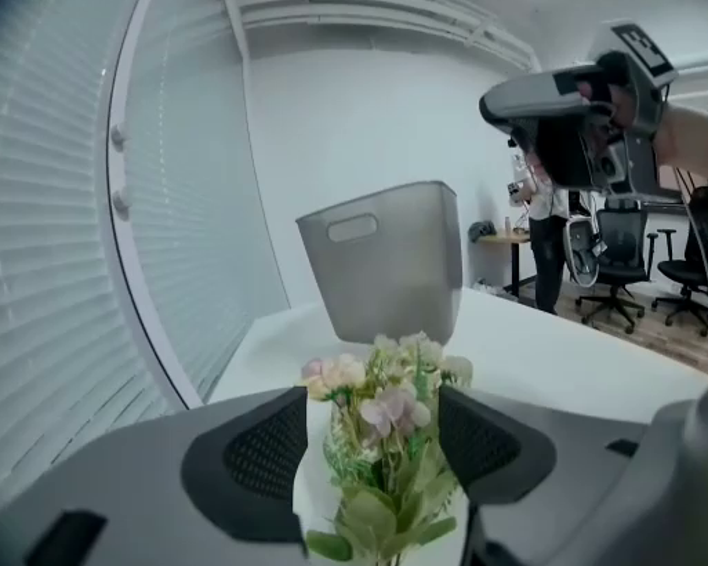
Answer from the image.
The surface at (211, 394) sits 0.36 meters from the camera.
The surface at (490, 142) sits 1.67 meters from the camera.
The surface at (505, 159) sits 1.74 meters from the camera.
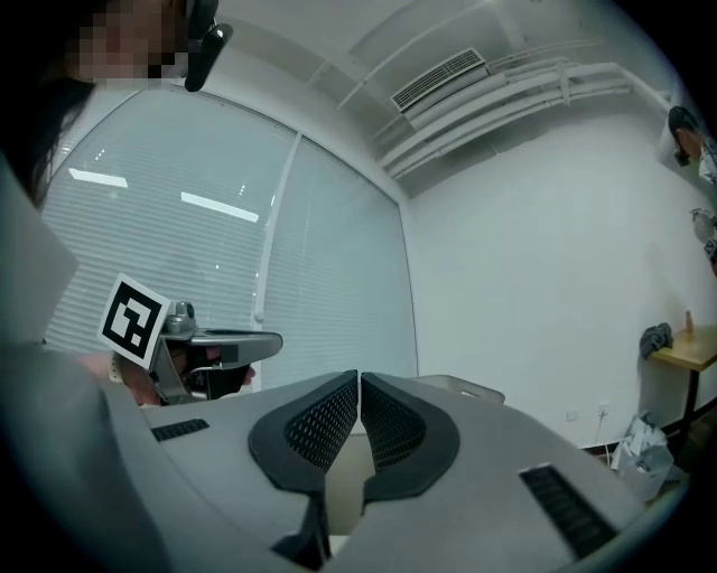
The surface at (482, 337) sits 1.03 meters from the camera.
The surface at (413, 224) sits 1.69 meters from the camera.
The surface at (439, 245) sits 1.43 meters from the camera.
